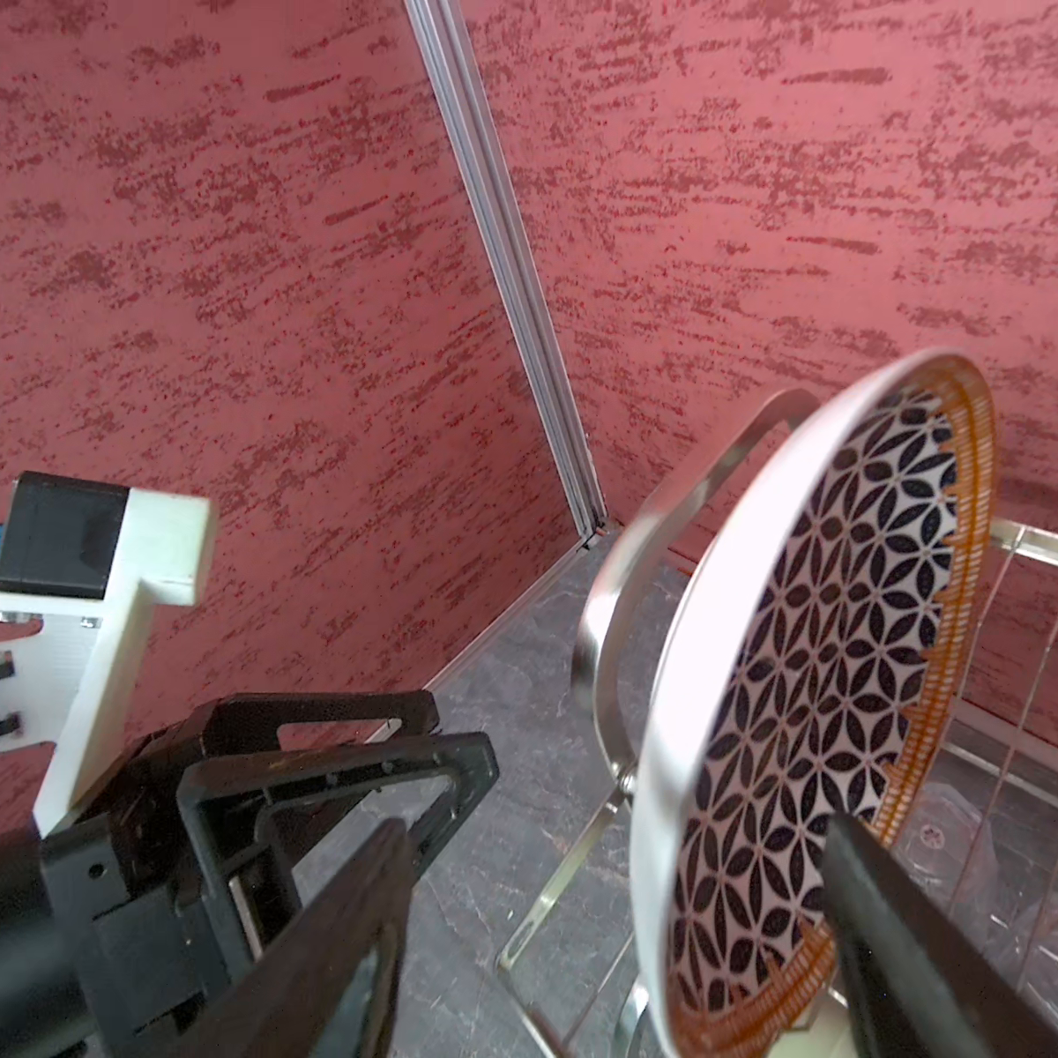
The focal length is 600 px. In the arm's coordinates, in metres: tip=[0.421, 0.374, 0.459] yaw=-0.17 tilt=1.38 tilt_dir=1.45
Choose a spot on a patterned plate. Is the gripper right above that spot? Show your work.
Patterned plate: at (815, 648)
Where the gripper would land: (644, 944)
Offset right in the picture ≈ 0.060 m
Offset up in the picture ≈ 0.102 m
Picture right, in the arm's axes = (cos(yaw), sin(yaw)) = (cos(-0.17), sin(-0.17)) = (0.986, -0.169)
Picture up, in the arm's axes = (-sin(yaw), cos(yaw)) = (0.169, 0.986)
Move = offset right × picture right + offset up × picture up = 0.060 × (0.986, -0.169) + 0.102 × (0.169, 0.986) = (0.076, 0.090) m
Goal = tip + move = (0.421, 0.374) + (0.076, 0.090) = (0.497, 0.464) m
Distance to move = √(0.076² + 0.090²) = 0.118 m
Lined up (within 0.02 m)? 0.118 ≥ 0.02, so no
